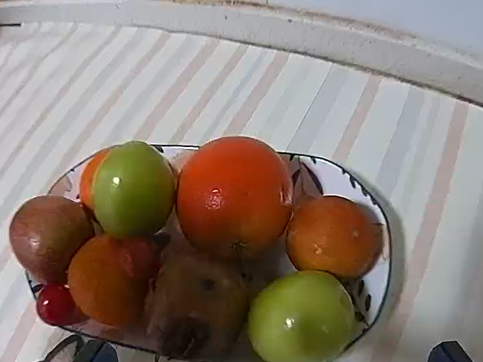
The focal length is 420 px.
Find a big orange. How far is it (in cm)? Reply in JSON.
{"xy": [234, 195], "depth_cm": 23.8}
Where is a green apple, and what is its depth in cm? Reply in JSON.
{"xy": [133, 188], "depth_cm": 23.2}
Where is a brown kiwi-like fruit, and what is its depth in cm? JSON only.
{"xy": [200, 306], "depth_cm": 21.1}
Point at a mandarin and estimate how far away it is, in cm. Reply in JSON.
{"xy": [335, 235], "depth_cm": 23.7}
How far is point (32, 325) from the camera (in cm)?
29.3
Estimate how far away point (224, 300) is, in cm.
21.9
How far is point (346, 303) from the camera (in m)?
0.22
